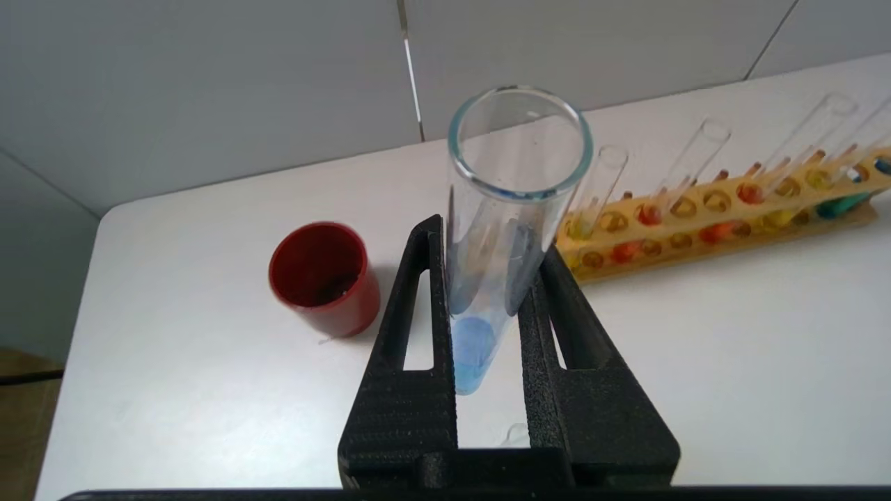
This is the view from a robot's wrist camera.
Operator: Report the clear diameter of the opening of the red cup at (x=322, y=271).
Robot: 3.0 inches
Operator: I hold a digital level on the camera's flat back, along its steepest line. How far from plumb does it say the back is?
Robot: 61 deg
